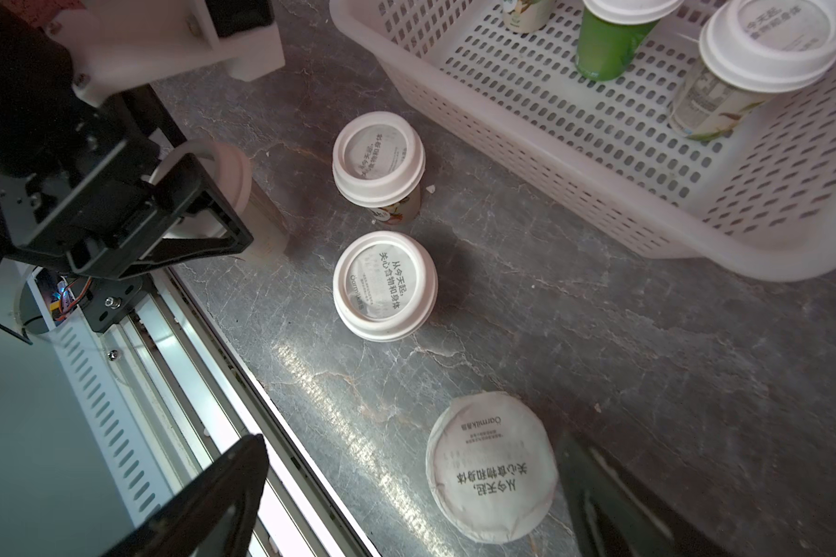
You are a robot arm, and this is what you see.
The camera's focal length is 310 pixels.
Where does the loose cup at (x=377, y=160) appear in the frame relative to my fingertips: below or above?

The loose cup at (x=377, y=160) appears above the fingertips in the frame.

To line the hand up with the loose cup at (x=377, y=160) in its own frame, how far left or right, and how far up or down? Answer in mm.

Move 26mm left and 52mm up.

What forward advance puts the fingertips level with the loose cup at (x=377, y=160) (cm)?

Approx. 19.5cm.

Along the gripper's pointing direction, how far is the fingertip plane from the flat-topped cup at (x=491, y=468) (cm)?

5.3cm forward.

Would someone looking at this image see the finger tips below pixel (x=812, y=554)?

No.

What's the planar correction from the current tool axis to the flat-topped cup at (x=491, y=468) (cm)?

Move 4.7cm right and 8.5cm down.

